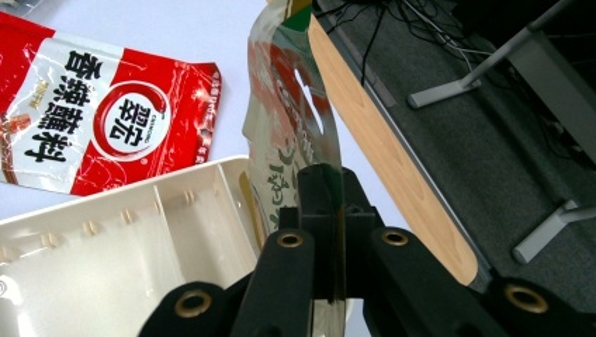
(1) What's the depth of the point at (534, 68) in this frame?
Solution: 1.26 meters
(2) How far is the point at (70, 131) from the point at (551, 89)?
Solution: 1.61 meters
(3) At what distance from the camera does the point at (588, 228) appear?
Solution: 1.42 meters
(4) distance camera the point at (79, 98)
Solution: 0.27 meters
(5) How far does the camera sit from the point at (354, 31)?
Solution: 1.47 meters
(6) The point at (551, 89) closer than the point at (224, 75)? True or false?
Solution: false
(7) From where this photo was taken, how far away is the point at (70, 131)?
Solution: 0.26 meters
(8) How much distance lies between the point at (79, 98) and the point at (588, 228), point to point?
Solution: 1.97 meters
